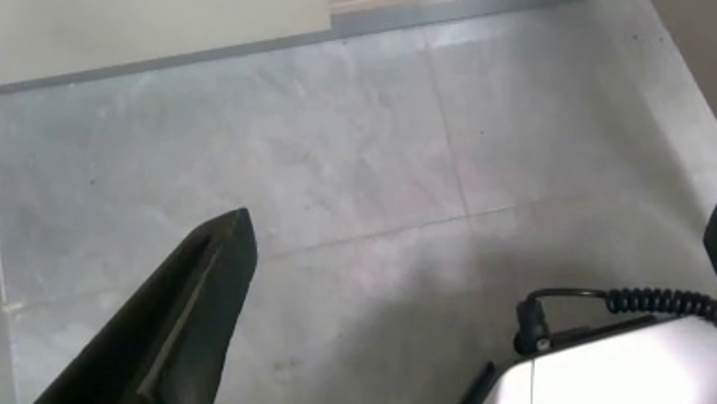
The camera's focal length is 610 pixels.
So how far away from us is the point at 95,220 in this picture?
30.2 inches
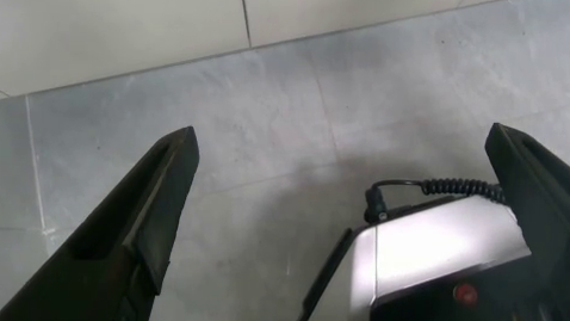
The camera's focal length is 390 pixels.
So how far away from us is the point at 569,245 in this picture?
3.3 inches
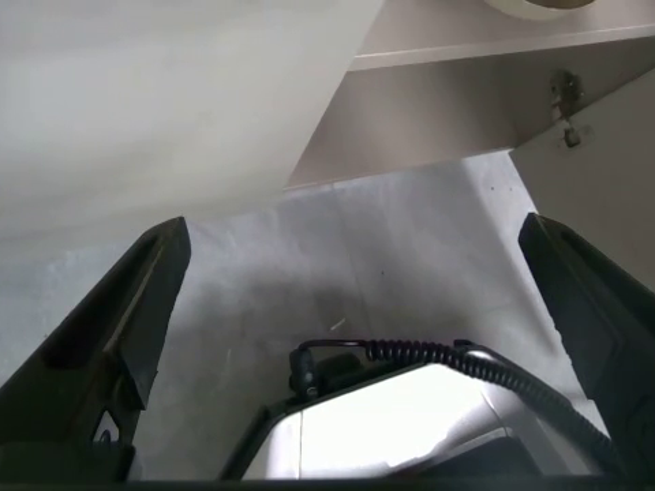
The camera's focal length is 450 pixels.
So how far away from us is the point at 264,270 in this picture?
26.0 inches
